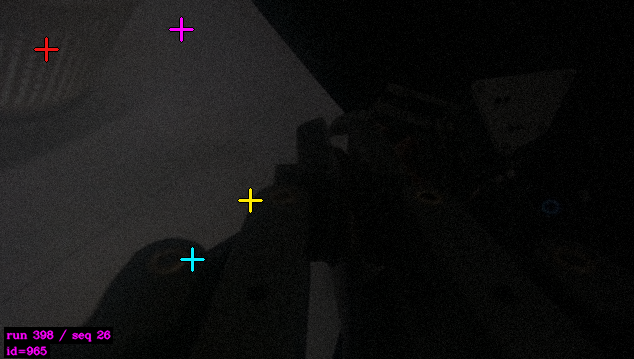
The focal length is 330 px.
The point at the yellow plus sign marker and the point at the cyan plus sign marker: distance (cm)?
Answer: around 25.3 cm
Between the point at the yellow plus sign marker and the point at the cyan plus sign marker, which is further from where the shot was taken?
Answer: the point at the yellow plus sign marker
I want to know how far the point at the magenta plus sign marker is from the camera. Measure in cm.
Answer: around 36.4 cm
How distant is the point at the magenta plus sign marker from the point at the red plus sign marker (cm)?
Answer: around 21.8 cm
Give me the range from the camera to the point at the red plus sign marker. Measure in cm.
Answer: around 17.0 cm
